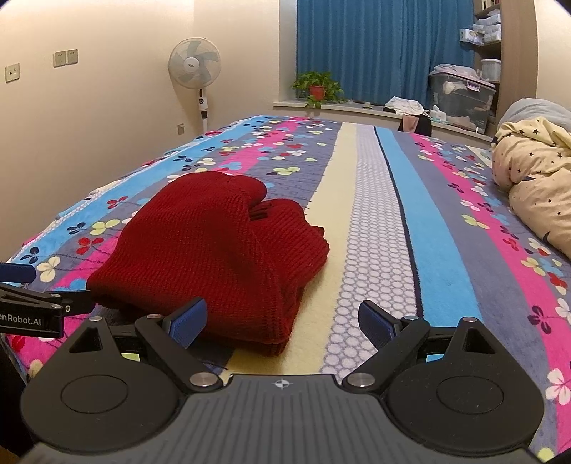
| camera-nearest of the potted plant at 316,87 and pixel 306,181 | pixel 306,181 |
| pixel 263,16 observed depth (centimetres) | 160 |
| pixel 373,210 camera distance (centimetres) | 54 |
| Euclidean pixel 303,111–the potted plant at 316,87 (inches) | 11 |
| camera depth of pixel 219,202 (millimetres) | 322 |
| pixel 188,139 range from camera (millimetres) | 2193 |
